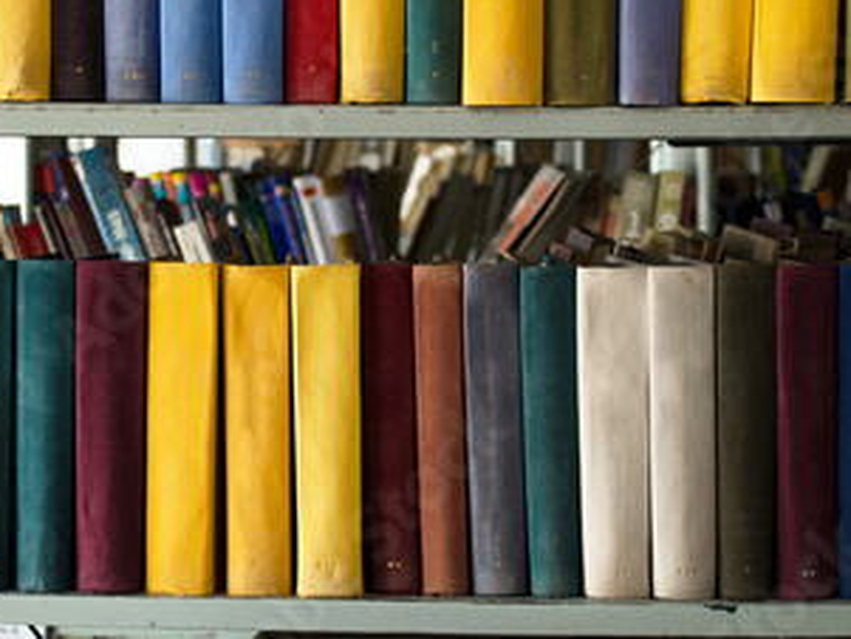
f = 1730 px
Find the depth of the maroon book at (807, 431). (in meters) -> 1.380 m.
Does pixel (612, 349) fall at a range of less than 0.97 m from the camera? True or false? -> False.
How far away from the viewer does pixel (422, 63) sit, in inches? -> 54.8 in.
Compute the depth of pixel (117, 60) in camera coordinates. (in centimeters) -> 140.2 cm.
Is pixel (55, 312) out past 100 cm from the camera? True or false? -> True.
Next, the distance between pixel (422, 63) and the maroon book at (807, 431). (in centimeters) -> 42.5 cm.
